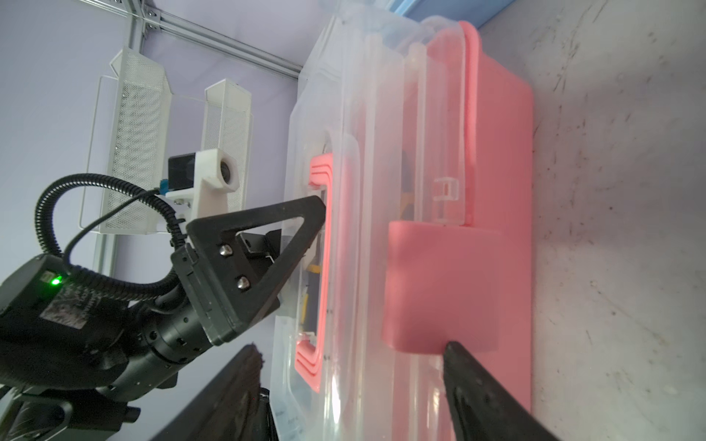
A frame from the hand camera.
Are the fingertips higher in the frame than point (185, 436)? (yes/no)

Yes

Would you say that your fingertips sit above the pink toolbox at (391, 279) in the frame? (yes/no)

No

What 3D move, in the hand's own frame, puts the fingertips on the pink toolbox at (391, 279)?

Right by 1.6 centimetres, up by 2.4 centimetres, forward by 1.5 centimetres

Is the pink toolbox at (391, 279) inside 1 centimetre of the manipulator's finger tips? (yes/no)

No

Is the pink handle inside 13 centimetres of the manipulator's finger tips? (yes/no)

Yes

